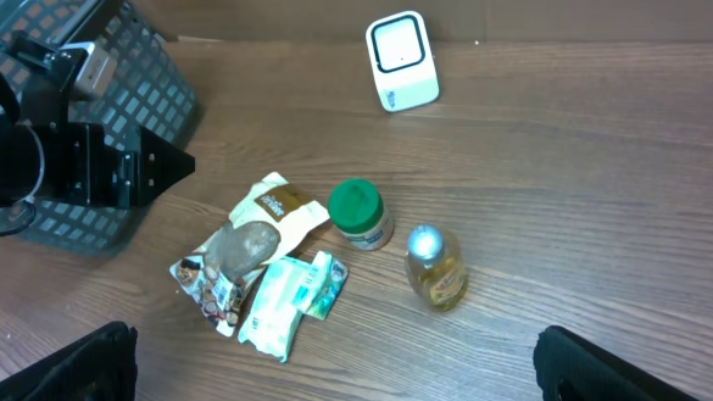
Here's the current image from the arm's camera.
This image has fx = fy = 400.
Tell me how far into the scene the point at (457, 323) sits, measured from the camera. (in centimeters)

Looks like 45.9 cm.

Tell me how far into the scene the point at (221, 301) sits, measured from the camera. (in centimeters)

Looks like 52.8 cm.

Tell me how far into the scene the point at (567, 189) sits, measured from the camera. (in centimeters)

Looks like 49.3 cm.

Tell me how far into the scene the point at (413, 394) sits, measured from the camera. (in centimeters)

Looks like 43.9 cm.

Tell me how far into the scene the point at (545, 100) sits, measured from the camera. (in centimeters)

Looks like 55.9 cm.

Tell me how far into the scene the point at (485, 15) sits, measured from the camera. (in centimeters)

Looks like 60.5 cm.

